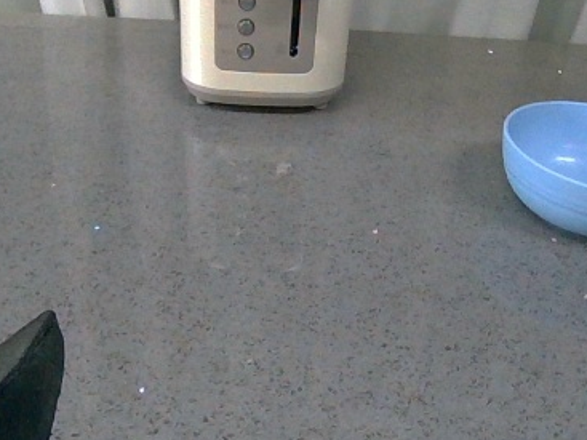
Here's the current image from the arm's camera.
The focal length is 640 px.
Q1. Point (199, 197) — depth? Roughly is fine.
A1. 45 cm.

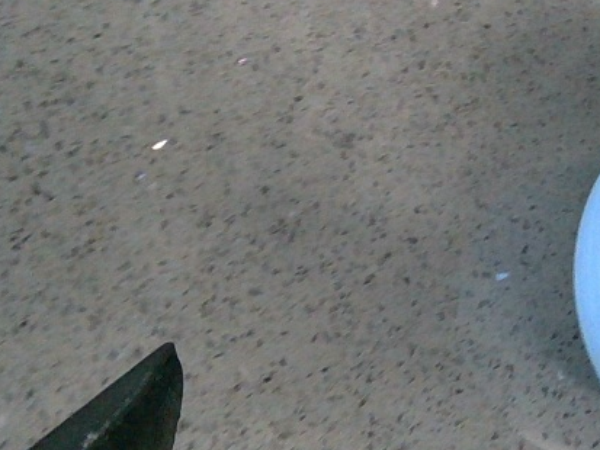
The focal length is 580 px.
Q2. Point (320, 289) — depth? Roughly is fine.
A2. 18 cm.

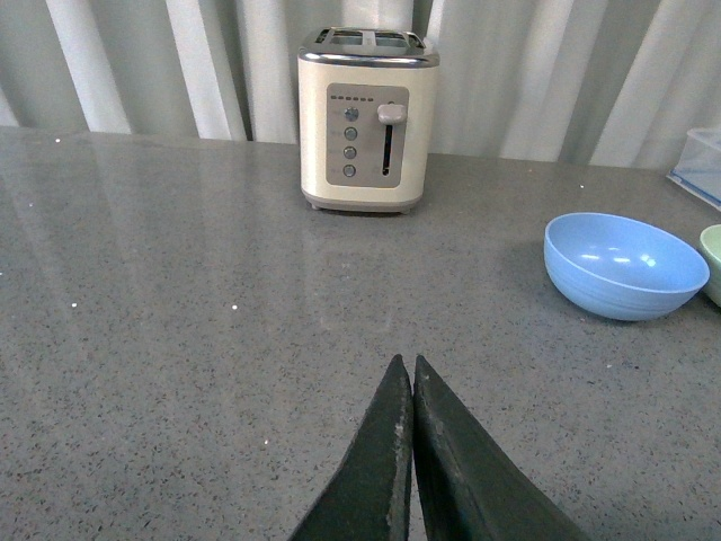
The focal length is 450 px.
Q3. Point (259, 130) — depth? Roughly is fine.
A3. 75 cm.

